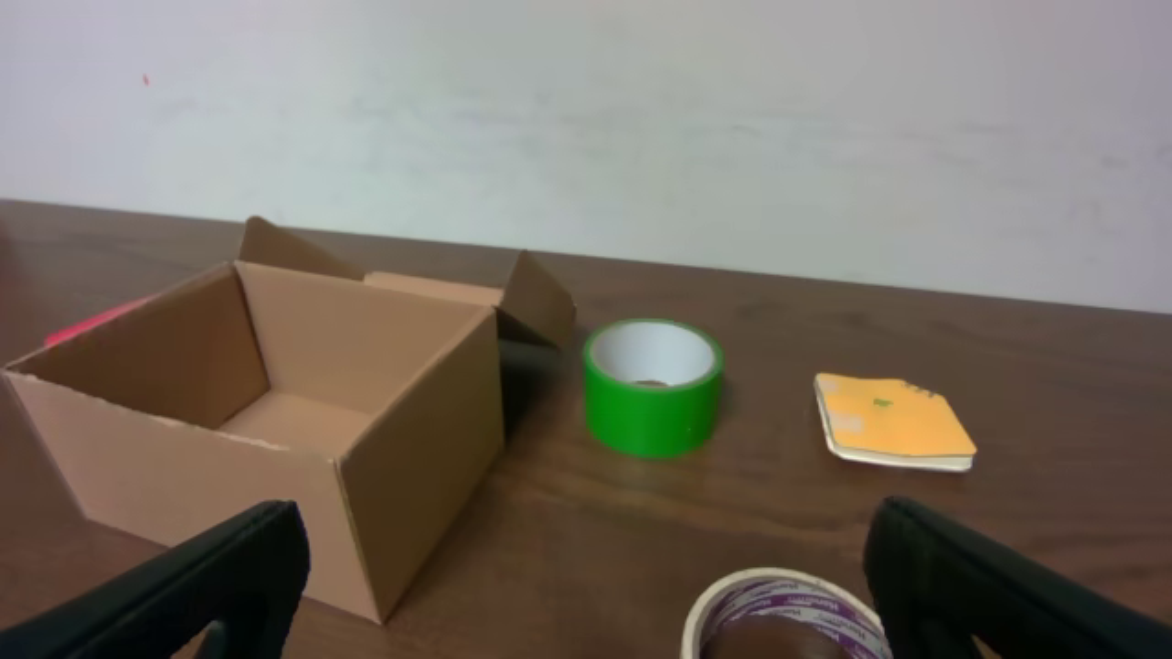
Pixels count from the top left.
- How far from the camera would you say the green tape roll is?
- roughly 0.420 m
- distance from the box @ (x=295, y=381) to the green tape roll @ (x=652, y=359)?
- roughly 0.249 m
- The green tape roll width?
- roughly 0.081 m
